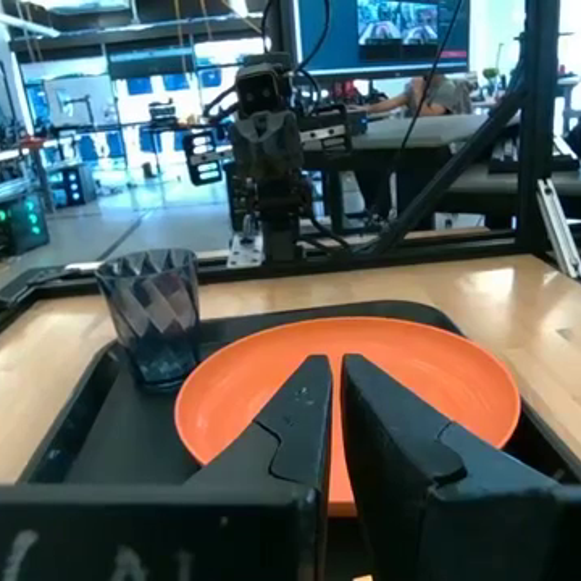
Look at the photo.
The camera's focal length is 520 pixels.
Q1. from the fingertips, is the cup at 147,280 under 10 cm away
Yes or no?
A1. No

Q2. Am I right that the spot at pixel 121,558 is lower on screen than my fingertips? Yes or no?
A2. Yes

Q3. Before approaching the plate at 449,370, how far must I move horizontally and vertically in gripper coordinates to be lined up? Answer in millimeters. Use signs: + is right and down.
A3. +122, +151

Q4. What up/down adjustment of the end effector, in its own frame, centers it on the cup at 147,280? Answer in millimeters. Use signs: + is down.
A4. +86

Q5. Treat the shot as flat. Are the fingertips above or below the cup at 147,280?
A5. Below

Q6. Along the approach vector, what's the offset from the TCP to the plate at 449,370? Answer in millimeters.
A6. 291

